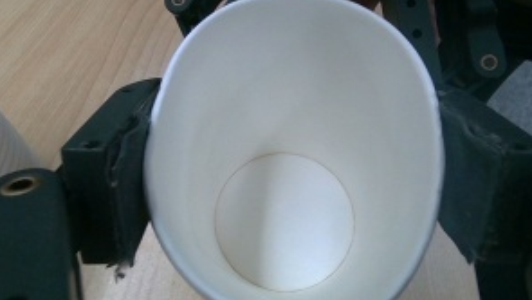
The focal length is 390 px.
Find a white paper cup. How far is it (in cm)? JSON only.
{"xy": [293, 163], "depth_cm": 12.8}
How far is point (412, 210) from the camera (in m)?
0.086
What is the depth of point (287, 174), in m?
0.126
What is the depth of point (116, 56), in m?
0.270
